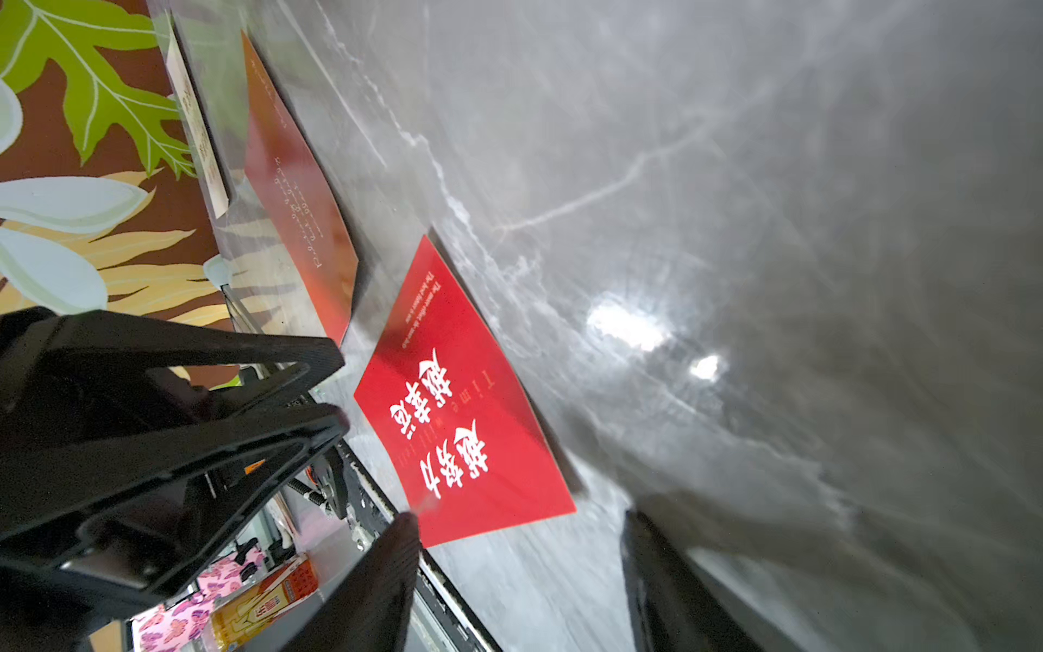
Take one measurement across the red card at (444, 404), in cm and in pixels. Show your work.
Physical span ~ 9.6 cm
Edge pixels: (395, 301), (502, 528)
Apparent span = sqrt((502 - 395)**2 + (528 - 301)**2) = 251 px
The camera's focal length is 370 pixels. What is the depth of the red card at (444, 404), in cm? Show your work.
Depth = focal length * physical span / apparent span = 370 * 9.6 / 251 = 14.2 cm
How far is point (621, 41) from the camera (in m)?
0.066
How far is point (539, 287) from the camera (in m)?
0.097
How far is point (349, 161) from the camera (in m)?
0.152
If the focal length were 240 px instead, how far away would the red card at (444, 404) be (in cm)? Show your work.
Depth = focal length * physical span / apparent span = 240 * 9.6 / 251 = 9.2 cm
